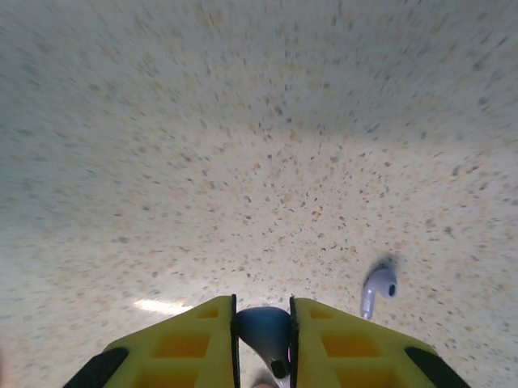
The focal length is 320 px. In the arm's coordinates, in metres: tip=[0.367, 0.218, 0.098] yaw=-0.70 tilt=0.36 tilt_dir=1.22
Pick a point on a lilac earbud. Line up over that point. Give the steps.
Lilac earbud: at (265, 335)
Going straight down, the gripper lands at: (264, 314)
Error right in the picture ≈ 0.003 m
Error up in the picture ≈ 0.000 m
Picture right, in the arm's axes = (cos(yaw), sin(yaw)) = (cos(-0.70), sin(-0.70)) = (0.765, -0.644)
Picture up, in the arm's axes = (-sin(yaw), cos(yaw)) = (0.644, 0.765)
Move = error right × picture right + error up × picture up = 0.003 × (0.765, -0.644) + 0.000 × (0.644, 0.765) = (0.002, -0.002) m
Goal = tip + move = (0.367, 0.218) + (0.002, -0.002) = (0.369, 0.216) m
Length of the move = √(0.002² + (-0.002)²) = 0.003 m
Lined up already (within 0.02 m)? 0.003 < 0.02, so yes
